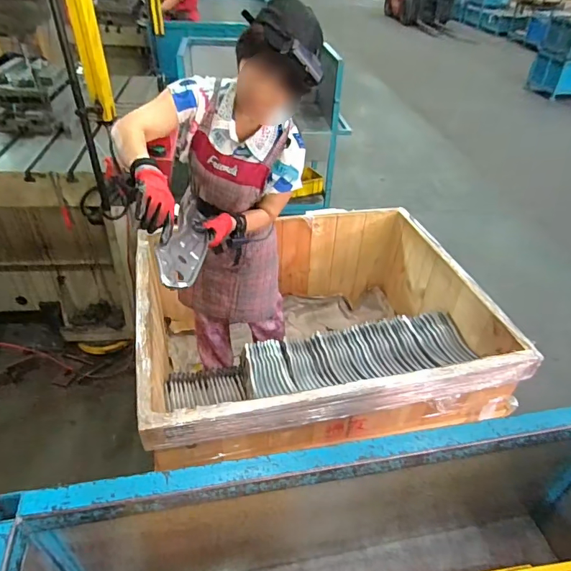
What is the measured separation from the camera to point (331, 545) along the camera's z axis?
84.3cm

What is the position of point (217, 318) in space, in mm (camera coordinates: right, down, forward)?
(-304, 161, 1966)

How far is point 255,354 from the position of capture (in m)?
1.748

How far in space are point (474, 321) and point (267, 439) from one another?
98.8cm

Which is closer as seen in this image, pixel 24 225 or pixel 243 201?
pixel 243 201

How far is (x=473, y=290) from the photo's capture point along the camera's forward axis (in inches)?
70.40

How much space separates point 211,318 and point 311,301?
0.800 metres

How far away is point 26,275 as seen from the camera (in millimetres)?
2499

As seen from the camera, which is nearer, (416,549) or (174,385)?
(416,549)

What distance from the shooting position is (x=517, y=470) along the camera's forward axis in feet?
3.230

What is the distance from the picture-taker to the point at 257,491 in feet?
1.889

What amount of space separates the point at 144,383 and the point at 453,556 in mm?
940

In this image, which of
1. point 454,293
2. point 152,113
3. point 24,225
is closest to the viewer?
point 152,113

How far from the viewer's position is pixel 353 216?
2.306m

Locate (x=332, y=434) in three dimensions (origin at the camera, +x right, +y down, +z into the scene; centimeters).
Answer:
(16.3, 51.7, 143.8)

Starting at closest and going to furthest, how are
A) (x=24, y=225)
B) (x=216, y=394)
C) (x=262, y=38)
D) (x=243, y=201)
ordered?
(x=262, y=38) → (x=243, y=201) → (x=216, y=394) → (x=24, y=225)

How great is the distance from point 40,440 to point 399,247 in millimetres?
2109

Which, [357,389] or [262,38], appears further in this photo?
[357,389]

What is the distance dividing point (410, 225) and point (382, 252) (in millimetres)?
244

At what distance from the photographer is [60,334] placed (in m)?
2.546

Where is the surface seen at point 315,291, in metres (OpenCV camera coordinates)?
(0.178, 0.049, 2.556)

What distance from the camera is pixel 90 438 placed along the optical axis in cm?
206.7

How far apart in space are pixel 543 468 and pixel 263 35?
3.791 feet
